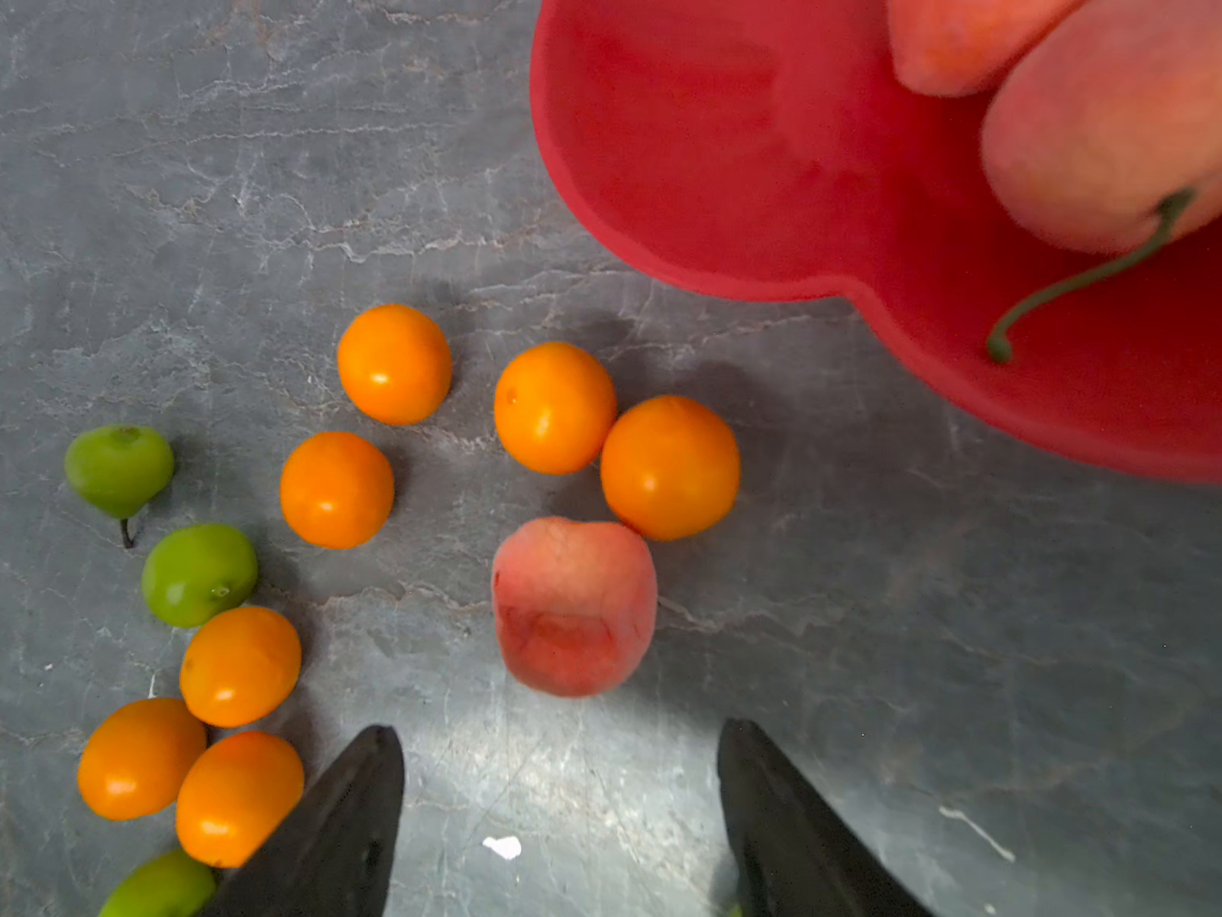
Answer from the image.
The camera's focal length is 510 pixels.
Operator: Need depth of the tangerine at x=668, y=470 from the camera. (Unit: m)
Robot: 0.115 meters.
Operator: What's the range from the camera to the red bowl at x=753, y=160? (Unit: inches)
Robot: 5.1 inches.
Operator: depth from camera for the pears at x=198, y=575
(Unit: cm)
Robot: 15.9 centimeters.
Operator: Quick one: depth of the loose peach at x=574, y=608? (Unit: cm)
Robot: 10.9 centimeters.
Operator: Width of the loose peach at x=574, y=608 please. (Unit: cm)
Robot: 3.7 centimeters.
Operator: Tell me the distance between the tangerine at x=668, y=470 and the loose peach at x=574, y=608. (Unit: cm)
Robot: 3.5 centimeters.
